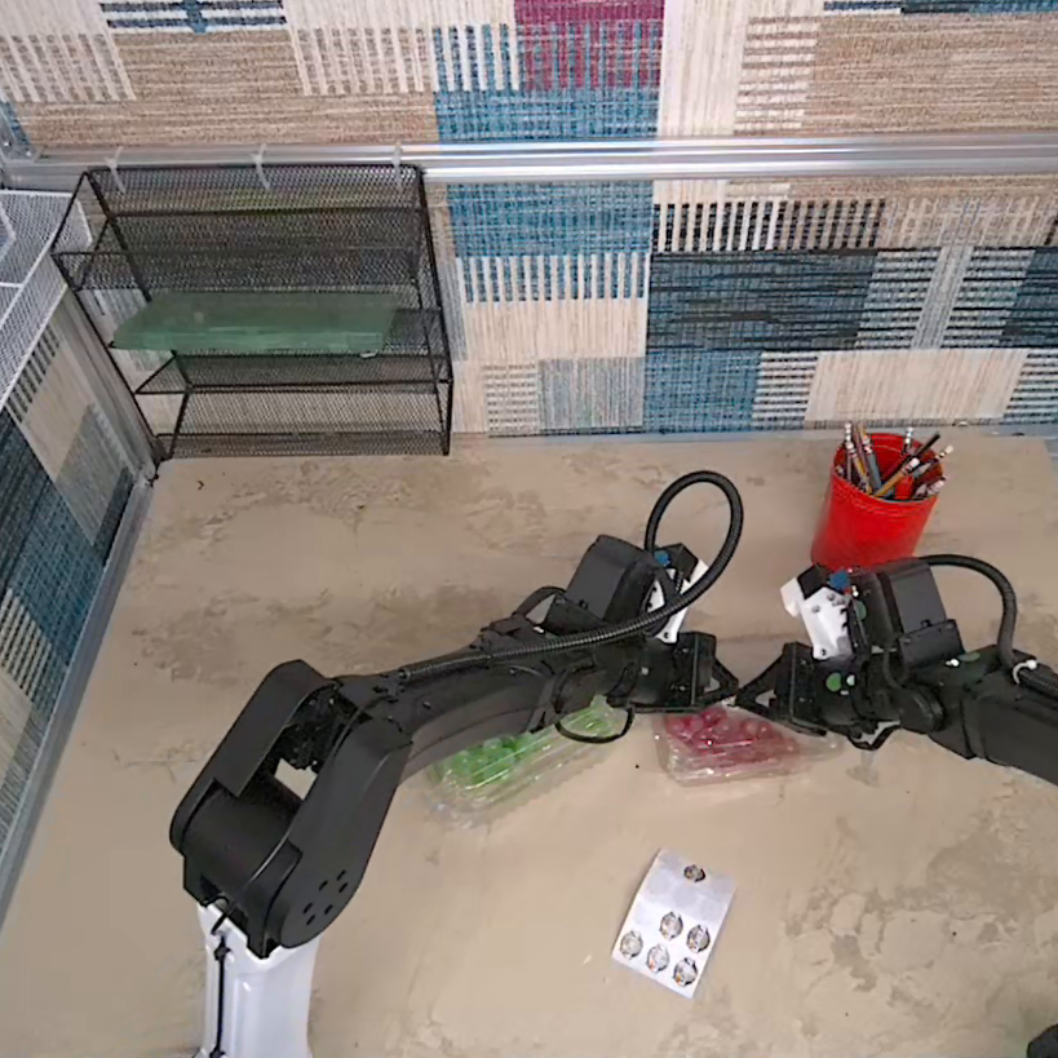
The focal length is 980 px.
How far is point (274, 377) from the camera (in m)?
1.181
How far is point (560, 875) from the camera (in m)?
0.900
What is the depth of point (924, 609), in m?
0.745
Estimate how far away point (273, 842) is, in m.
0.511
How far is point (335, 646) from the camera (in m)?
1.045
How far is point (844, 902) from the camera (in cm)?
87.4
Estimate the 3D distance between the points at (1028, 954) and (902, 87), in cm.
79.3
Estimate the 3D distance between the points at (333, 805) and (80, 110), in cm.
76.4
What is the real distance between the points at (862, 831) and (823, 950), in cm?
11.6
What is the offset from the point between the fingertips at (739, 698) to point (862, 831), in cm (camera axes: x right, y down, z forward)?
11.3, 12.3, -0.5
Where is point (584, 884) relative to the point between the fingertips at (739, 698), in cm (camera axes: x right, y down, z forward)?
-14.5, 16.7, -1.9
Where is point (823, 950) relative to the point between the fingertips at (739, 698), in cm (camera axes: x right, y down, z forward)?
6.2, 20.8, -6.5
